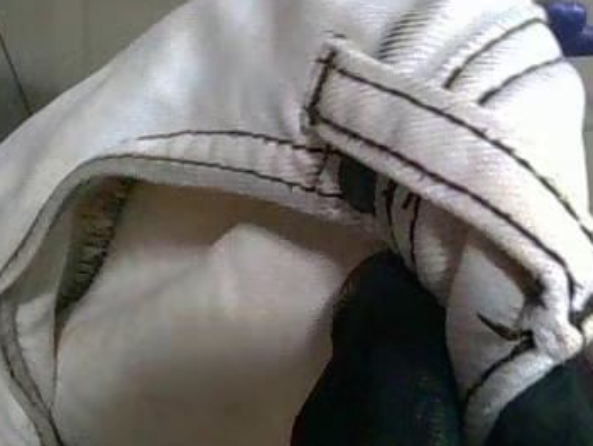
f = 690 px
**Question:** If you measured from the camera, would the spot at pixel (213, 114) or the spot at pixel (73, 392) be closer? Answer in a sentence.
**Answer:** Of the spot at pixel (213, 114) and the spot at pixel (73, 392), the one in front from the camera's view is the spot at pixel (213, 114).

**Question:** The spot at pixel (73, 392) to the spot at pixel (583, 266), how far? [cm] Answer in a sentence.
**Answer:** distance from the spot at pixel (73, 392) to the spot at pixel (583, 266) is roughly 9.9 centimetres

**Question:** what is distance between the spot at pixel (217, 9) and the spot at pixel (85, 247)
[cm] Answer in a sentence.
**Answer:** A straight line from the spot at pixel (217, 9) to the spot at pixel (85, 247) would be 4.7 centimetres long.

**Question:** what is distance of the spot at pixel (497, 163) to the camera
[cm] Answer in a sentence.
**Answer:** From the lens, the spot at pixel (497, 163) is about 6.1 centimetres away.

**Question:** depth check: the spot at pixel (228, 147) vs the spot at pixel (583, 266), which is farther
Answer in a sentence.
**Answer:** Of the spot at pixel (228, 147) and the spot at pixel (583, 266), the more distant from the viewpoint is the spot at pixel (228, 147).

**Question:** Depth to the spot at pixel (217, 9), please. [cm] Answer in a sentence.
**Answer:** The spot at pixel (217, 9) lies at roughly 10.8 centimetres from the camera.

**Question:** what is distance of the spot at pixel (85, 247) to the camera
[cm] Answer in a sentence.
**Answer:** In camera coordinates, the spot at pixel (85, 247) has a depth of 12.4 centimetres.

